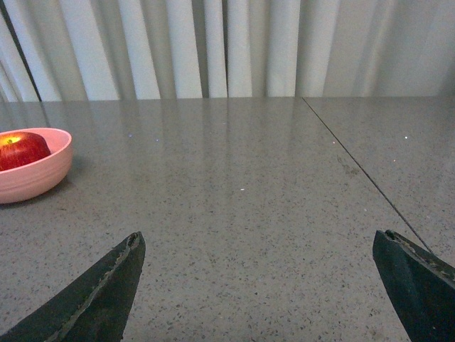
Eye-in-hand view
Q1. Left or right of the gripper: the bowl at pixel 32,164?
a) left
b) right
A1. a

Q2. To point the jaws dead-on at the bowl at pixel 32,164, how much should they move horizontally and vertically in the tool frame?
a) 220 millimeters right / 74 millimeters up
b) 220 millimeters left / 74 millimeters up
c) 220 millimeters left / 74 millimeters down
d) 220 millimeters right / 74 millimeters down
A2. c

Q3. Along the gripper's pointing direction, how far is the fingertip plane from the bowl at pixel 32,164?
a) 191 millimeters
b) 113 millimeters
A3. a

